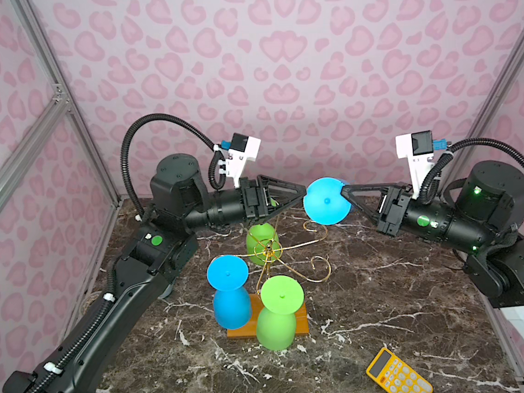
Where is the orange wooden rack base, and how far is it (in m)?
(301, 319), 0.918 m
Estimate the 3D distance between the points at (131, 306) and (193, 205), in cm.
15.8
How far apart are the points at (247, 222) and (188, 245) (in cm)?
9.4
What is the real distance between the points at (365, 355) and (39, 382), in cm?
72.1
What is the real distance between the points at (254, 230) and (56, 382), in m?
0.473
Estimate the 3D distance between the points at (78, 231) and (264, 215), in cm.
79.7
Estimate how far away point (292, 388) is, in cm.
82.6
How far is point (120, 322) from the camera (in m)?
0.432
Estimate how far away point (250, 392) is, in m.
0.823
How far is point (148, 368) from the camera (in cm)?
85.9
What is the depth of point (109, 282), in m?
0.445
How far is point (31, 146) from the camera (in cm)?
78.9
